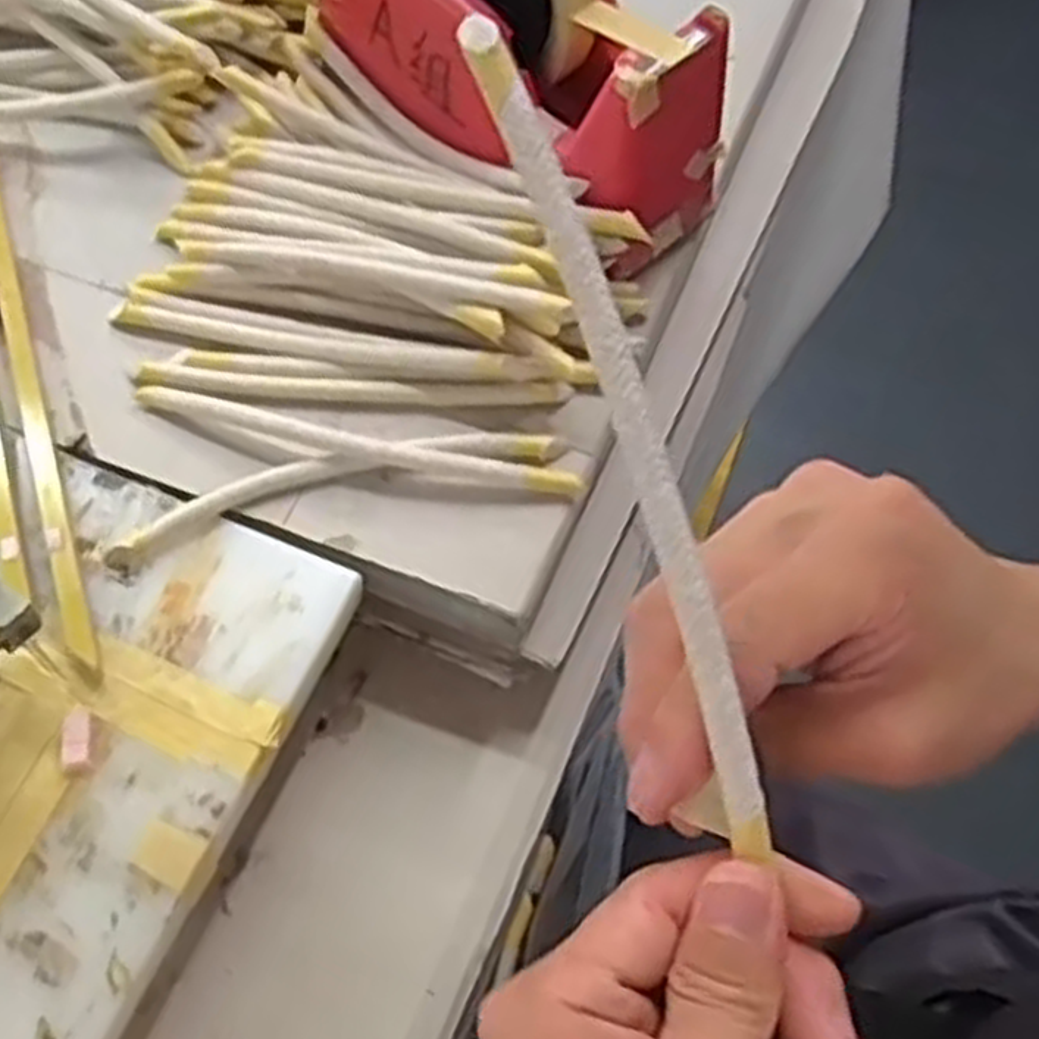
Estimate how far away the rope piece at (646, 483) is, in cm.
25.2
